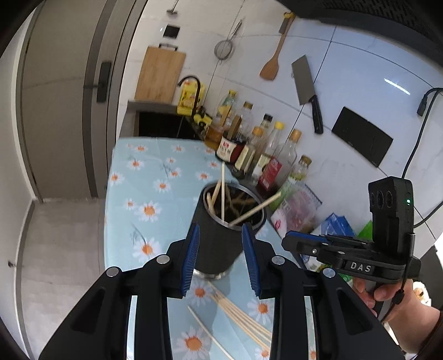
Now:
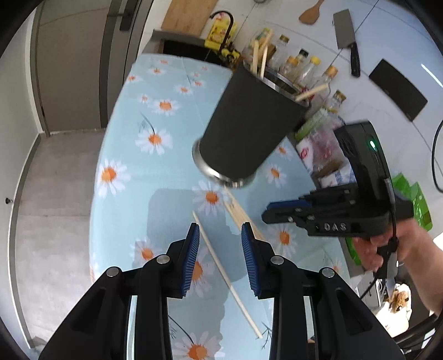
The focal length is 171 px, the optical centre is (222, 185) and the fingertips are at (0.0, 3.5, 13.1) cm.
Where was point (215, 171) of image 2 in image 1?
[200, 271]
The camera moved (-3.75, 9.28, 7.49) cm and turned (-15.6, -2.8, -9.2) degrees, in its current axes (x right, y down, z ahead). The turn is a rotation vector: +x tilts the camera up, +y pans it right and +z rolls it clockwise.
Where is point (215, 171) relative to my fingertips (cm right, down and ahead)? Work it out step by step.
Same point in image 1: (200, 271)
Lens distortion: too large to triangulate
Depth by eye: about 25.6 cm
Right of the camera = (x - centre x) * depth / focal length = (215 - 222) * 25.6 / 171 = -1.0 cm
Down from the camera = (y - centre y) * depth / focal length = (171 - 185) * 25.6 / 171 = -2.1 cm
Offset = (right, down, depth) - fingertips = (-1.0, -2.1, 25.6) - (0.0, 3.5, 13.1) = (-1.0, -5.6, 12.5) cm
Between the fingers? no
